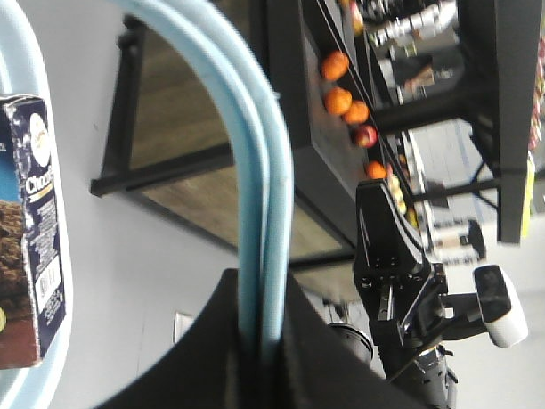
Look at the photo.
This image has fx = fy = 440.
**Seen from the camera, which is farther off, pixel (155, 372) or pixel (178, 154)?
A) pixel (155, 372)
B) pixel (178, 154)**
B

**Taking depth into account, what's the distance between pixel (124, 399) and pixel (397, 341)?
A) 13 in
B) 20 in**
A

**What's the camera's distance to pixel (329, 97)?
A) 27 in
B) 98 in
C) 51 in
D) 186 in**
C

